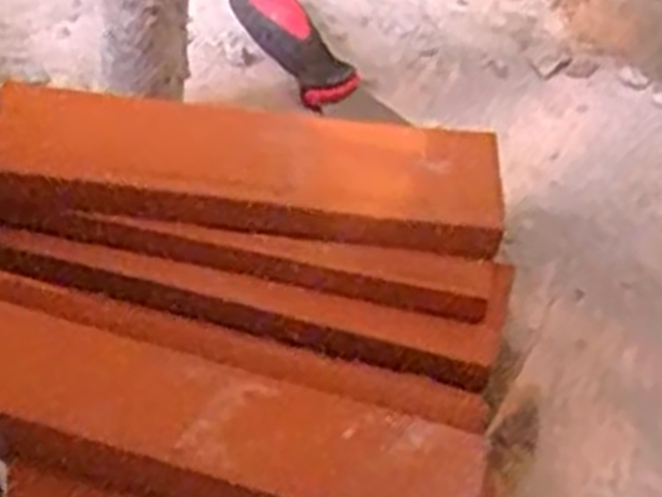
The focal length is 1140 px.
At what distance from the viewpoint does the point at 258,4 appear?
0.682m

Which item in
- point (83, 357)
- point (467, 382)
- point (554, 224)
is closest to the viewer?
point (83, 357)

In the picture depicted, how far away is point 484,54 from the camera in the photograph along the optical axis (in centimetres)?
70.3

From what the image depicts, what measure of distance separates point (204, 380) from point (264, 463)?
43mm

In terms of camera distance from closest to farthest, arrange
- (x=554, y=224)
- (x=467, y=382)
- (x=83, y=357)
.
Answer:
(x=83, y=357) < (x=467, y=382) < (x=554, y=224)

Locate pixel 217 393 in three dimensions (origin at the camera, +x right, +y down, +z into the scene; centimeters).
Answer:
(-4.4, 5.6, 43.9)

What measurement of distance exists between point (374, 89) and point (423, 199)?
18.4 centimetres

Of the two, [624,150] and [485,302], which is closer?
[485,302]

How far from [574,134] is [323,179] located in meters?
0.215

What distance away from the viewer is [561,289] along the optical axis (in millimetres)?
597

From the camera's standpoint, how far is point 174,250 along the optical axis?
20.17 inches

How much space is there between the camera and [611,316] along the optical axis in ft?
1.921

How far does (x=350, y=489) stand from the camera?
1.361ft

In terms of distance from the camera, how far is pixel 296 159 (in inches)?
20.24

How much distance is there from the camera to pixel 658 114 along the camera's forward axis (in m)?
0.688

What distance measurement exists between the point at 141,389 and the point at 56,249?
11.1 centimetres

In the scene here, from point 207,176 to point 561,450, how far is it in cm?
19.7

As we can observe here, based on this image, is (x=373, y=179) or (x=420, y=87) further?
(x=420, y=87)

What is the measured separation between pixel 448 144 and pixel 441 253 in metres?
0.053

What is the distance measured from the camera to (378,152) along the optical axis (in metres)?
0.518

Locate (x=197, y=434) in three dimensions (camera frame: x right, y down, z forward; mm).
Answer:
(-50, 70, 424)

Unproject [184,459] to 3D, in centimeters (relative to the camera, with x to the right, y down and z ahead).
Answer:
(-5.4, 7.8, 41.7)
